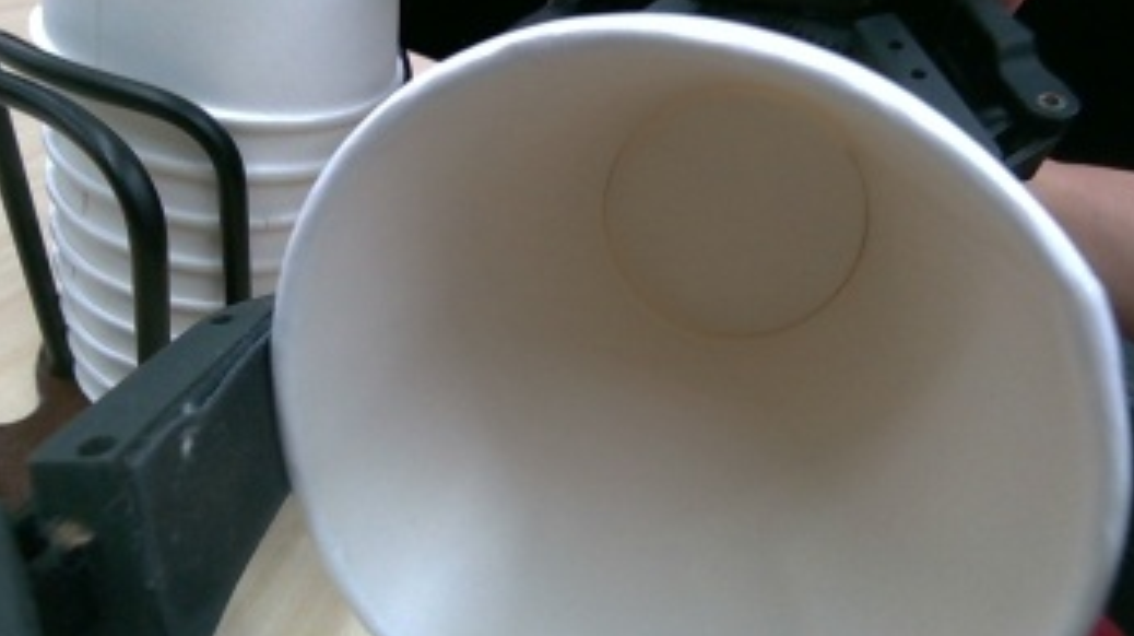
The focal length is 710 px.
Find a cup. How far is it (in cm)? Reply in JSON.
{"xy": [716, 375], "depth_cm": 12.9}
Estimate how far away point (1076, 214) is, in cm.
30.9
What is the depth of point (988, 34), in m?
0.154
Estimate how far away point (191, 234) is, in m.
0.175
